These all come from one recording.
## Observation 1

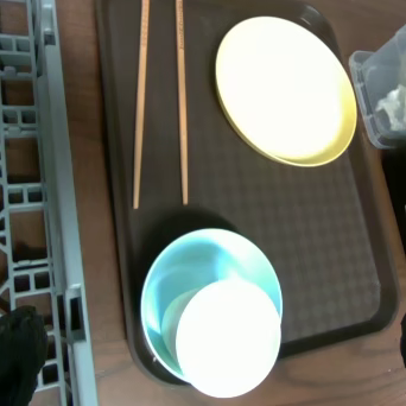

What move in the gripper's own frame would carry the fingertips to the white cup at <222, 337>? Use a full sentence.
In the tool frame, the white cup at <222, 337> is offset from the fingertips by 1 millimeter right, 126 millimeters down and 116 millimeters forward.
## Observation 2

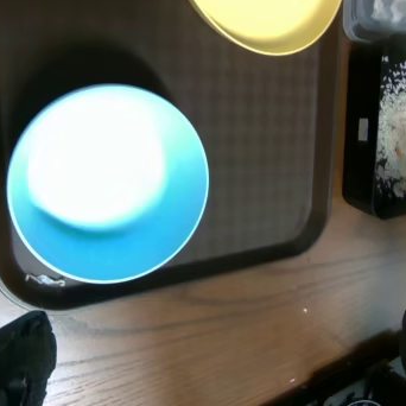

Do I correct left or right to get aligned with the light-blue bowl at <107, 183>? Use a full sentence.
With the gripper as reference, the light-blue bowl at <107, 183> sits to the left.
